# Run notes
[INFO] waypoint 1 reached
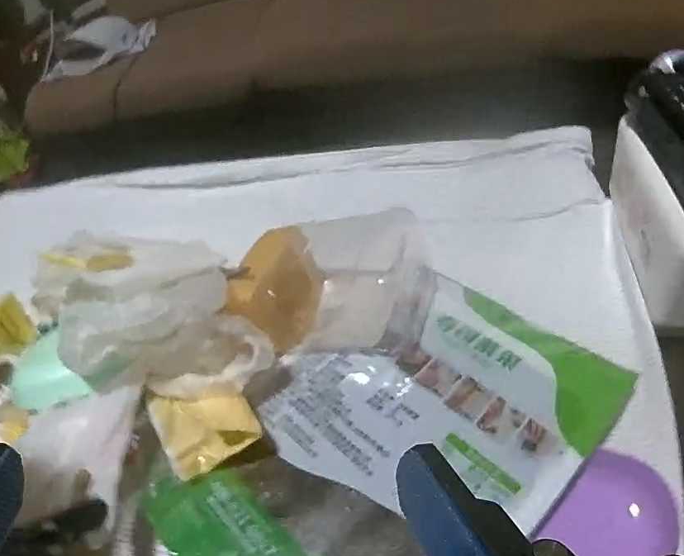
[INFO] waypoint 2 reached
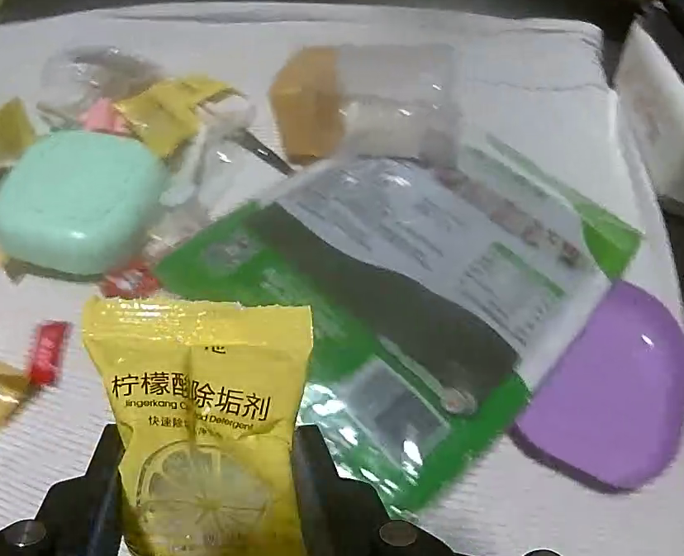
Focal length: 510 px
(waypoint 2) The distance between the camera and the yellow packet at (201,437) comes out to 10.0 cm.
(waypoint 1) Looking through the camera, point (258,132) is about 106.3 cm away.
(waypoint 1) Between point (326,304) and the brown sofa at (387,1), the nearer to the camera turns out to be point (326,304).
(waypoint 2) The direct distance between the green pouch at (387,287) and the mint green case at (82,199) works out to 21.5 cm.
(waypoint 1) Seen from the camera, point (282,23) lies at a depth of 104.0 cm.
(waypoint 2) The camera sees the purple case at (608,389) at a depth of 27.4 cm.
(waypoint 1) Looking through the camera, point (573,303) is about 36.8 cm away.
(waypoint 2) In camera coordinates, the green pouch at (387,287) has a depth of 28.7 cm.
